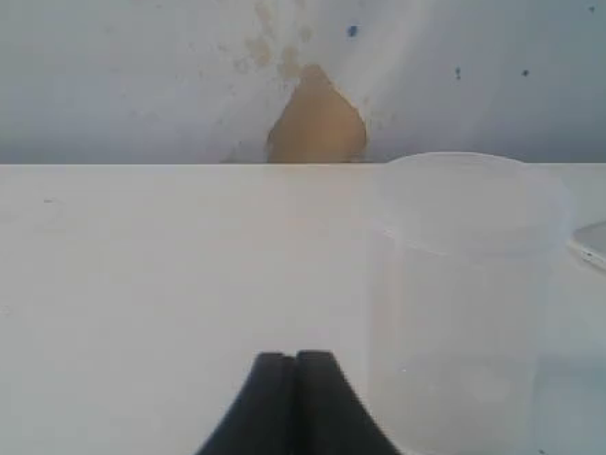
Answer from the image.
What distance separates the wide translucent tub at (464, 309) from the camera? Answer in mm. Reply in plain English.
Around 281 millimeters.
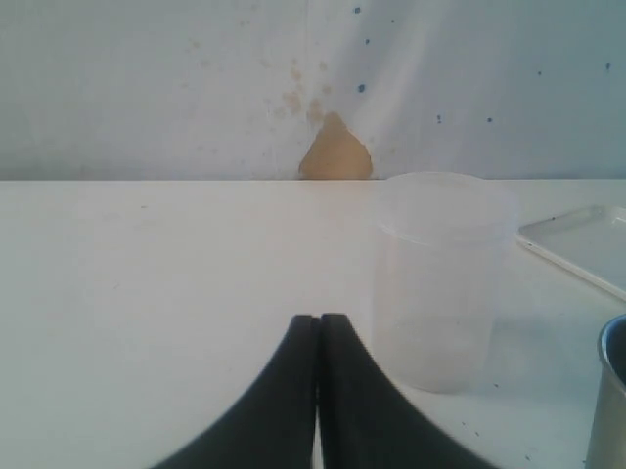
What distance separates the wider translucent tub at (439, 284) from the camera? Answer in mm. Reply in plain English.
Around 279 millimeters.
